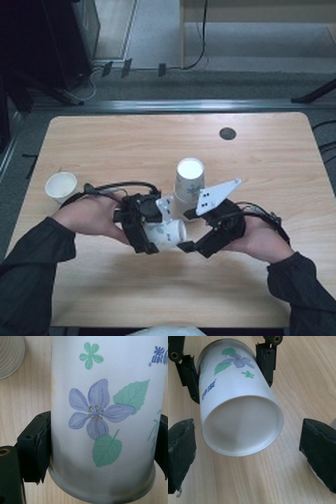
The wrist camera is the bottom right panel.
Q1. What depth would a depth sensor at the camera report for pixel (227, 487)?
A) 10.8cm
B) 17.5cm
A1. B

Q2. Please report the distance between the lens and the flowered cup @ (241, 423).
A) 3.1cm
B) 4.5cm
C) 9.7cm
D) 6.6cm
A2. C

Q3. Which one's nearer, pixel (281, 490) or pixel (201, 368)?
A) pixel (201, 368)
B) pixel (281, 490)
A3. A

